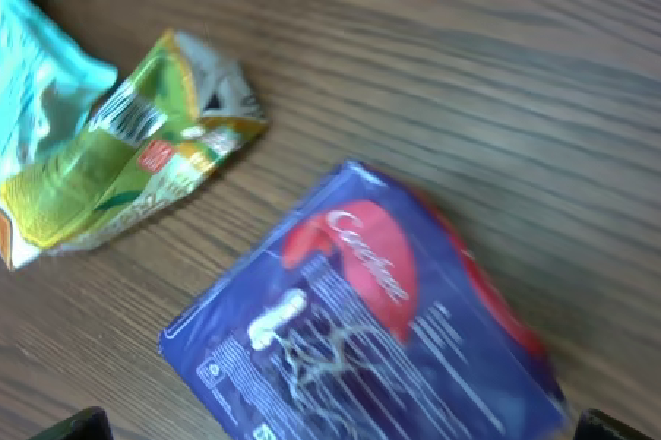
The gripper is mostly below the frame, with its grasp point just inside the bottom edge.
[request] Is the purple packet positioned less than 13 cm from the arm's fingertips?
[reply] Yes
